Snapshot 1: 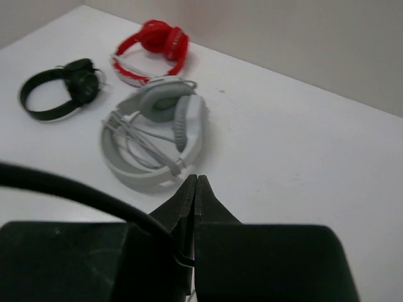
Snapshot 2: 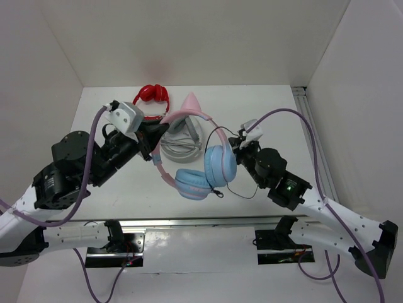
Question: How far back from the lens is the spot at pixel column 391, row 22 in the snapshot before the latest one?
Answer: 46.5 cm

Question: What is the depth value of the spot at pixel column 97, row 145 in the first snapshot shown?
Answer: 49.0 cm

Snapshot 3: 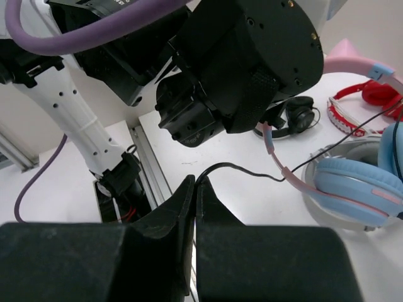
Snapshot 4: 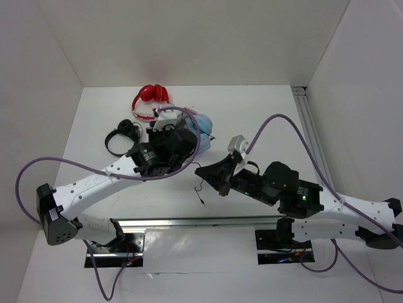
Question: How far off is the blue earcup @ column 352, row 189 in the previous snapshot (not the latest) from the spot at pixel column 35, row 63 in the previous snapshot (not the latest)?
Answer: 41.6 cm

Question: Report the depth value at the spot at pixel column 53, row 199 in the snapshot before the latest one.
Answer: 61.6 cm

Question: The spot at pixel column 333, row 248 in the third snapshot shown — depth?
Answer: 3.1 cm

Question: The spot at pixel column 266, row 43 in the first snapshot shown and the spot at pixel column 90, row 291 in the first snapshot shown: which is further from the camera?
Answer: the spot at pixel column 266, row 43 in the first snapshot shown

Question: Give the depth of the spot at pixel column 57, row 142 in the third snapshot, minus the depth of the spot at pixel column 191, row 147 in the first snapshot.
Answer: 31.1 cm

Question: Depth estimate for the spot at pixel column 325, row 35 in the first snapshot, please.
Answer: 53.6 cm

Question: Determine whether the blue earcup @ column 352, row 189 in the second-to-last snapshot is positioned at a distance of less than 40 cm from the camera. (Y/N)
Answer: Y

